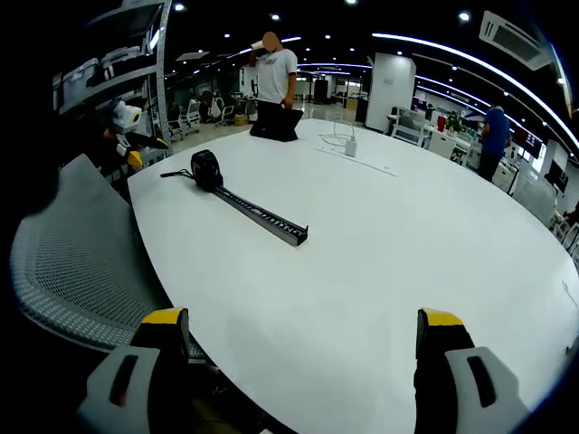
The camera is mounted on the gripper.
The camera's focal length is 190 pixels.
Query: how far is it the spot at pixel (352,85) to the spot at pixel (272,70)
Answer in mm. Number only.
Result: 5248
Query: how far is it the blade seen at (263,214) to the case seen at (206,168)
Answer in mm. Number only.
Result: 176
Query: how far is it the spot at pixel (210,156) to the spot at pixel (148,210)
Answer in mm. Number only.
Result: 193
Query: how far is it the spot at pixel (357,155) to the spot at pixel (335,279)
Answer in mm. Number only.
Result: 527
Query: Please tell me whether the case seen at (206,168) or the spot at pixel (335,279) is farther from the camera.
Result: case seen at (206,168)
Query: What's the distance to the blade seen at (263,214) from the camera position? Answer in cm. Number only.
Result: 32.4
